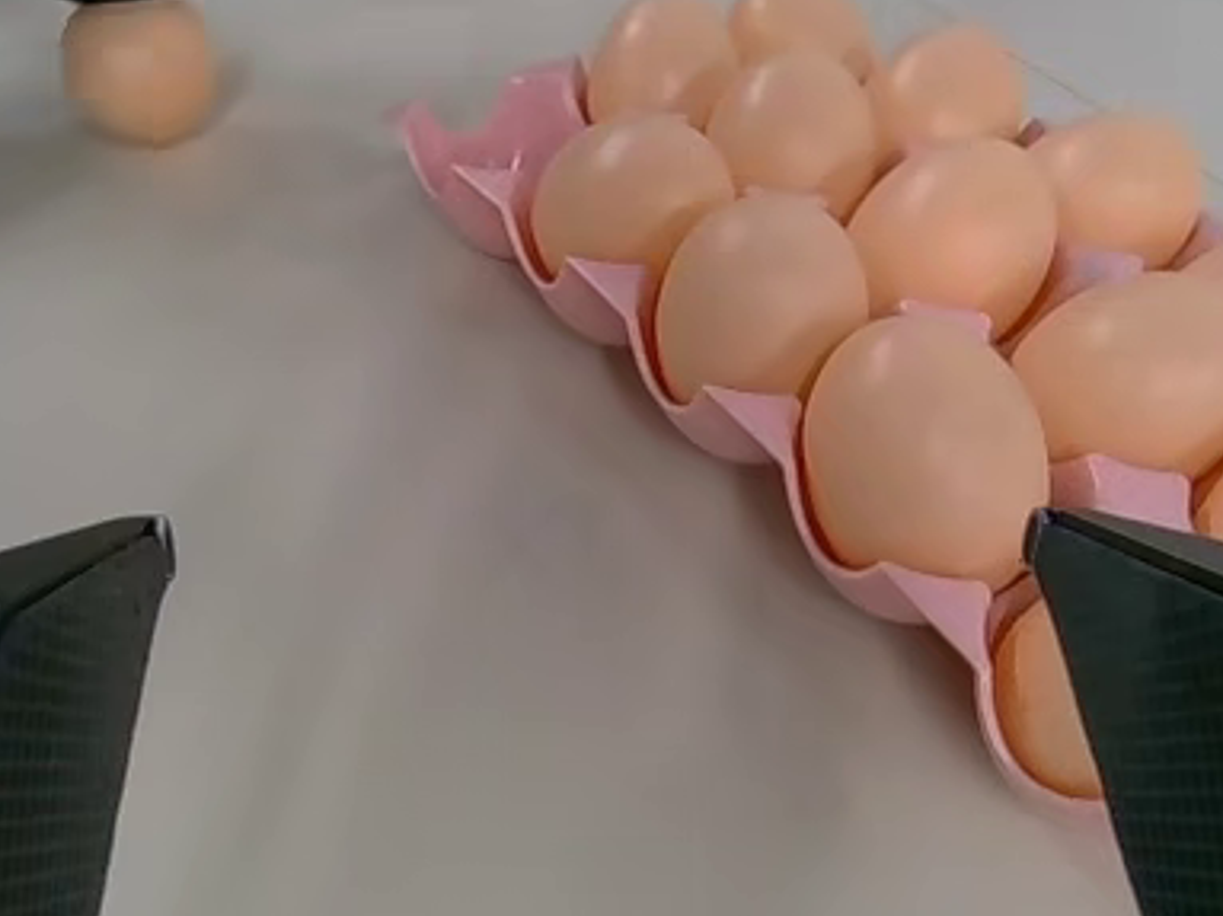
Would you mind estimating how wide the egg is? Answer: 43 mm
Quick one: depth of the egg? Answer: 327 mm
Along the viewing direction, how far away is the carton? Answer: 291 mm
